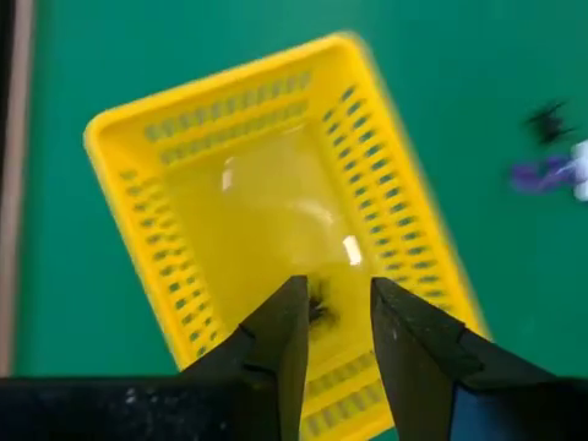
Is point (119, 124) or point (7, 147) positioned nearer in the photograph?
point (119, 124)

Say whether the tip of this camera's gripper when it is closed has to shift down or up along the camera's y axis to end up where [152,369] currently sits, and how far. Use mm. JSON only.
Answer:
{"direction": "down", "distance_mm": 53}

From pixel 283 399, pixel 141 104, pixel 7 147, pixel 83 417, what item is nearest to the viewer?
pixel 83 417

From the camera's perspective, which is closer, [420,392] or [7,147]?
[420,392]

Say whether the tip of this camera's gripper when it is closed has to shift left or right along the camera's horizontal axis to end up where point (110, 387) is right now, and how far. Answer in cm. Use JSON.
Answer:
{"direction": "left", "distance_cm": 2.9}

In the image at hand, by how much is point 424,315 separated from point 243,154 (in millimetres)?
146

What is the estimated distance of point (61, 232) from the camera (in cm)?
19.6

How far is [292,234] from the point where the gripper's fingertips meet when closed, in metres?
0.099

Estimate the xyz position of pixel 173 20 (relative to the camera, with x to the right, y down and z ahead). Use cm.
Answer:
(-6.4, -10.6, 21.1)

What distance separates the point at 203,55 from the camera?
212 mm

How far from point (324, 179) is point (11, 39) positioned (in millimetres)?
168

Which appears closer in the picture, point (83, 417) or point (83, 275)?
point (83, 417)

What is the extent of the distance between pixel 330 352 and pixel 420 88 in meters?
0.155

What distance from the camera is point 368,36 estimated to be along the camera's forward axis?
225mm

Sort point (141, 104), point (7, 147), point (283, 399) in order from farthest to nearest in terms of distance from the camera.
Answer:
point (7, 147) → point (141, 104) → point (283, 399)

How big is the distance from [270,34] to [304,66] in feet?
0.224

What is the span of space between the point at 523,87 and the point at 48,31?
10.44 inches

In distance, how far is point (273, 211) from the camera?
0.206m

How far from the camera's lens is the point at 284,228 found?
0.206 metres

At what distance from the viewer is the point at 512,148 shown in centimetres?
23.1

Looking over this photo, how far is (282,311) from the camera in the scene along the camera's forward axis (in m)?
0.081

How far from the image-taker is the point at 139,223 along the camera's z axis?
0.155m

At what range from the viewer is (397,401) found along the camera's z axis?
0.084m

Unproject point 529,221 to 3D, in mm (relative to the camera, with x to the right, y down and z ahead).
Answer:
(139, 0, 229)

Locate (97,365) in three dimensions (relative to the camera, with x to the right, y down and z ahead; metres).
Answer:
(-0.095, 0.070, 0.193)

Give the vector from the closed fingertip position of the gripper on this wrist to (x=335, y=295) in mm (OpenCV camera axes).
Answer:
(9, 19, 98)

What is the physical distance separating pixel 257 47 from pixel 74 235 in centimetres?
13.6
